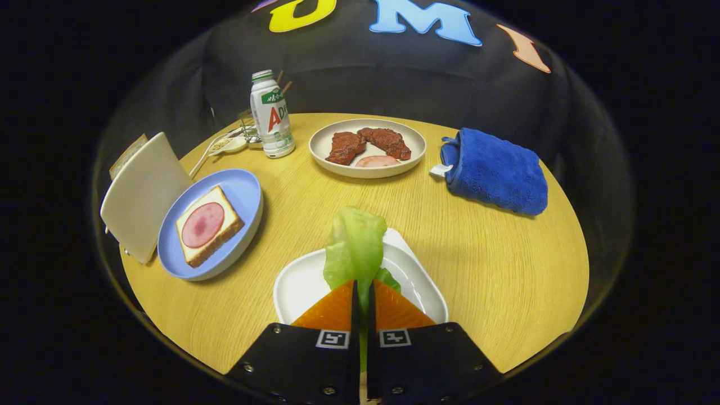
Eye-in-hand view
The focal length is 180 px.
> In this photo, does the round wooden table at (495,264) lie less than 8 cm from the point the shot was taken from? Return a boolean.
false
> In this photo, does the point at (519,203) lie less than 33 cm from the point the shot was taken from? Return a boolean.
true
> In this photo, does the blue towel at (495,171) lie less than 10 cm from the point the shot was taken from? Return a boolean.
false
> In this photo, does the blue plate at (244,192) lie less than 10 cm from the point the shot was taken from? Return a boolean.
false
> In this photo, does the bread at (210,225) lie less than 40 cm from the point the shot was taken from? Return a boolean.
true
